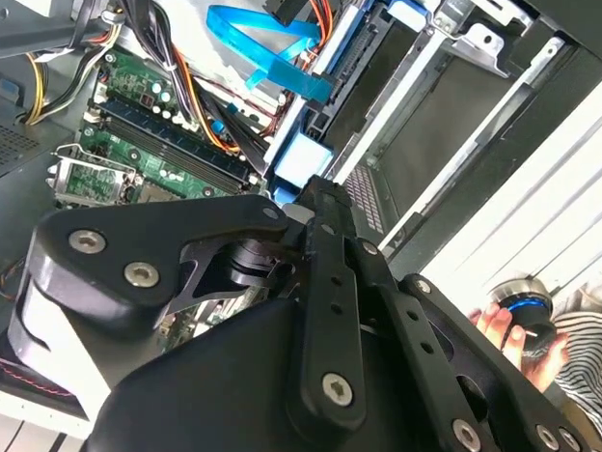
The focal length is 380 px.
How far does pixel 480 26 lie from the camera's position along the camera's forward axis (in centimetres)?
16.3

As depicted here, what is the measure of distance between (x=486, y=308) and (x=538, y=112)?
0.329 meters

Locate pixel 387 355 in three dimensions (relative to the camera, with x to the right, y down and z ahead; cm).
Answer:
(1.9, 2.9, 8.6)

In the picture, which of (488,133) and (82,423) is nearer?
(488,133)

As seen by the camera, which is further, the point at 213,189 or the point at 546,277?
the point at 546,277

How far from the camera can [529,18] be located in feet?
0.504

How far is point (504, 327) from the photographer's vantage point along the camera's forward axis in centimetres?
41.6

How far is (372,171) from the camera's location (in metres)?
0.345

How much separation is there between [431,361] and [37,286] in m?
0.077

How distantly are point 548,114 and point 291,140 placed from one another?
11.7 cm

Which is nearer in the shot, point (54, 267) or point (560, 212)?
point (54, 267)

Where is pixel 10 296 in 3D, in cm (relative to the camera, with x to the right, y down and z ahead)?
(-26.2, 6.3, 34.0)

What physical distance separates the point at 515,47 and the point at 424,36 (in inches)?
1.51

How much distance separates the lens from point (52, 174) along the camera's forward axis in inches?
13.23

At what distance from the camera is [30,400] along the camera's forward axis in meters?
0.297

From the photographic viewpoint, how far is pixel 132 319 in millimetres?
67

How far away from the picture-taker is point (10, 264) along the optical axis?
35.0cm
